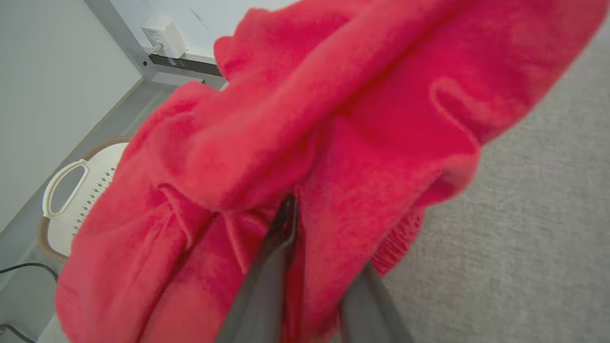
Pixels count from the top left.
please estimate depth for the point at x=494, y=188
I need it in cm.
7.8 cm.
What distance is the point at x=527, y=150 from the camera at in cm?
8.2 cm.
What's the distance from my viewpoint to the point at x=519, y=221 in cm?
7.1 cm.
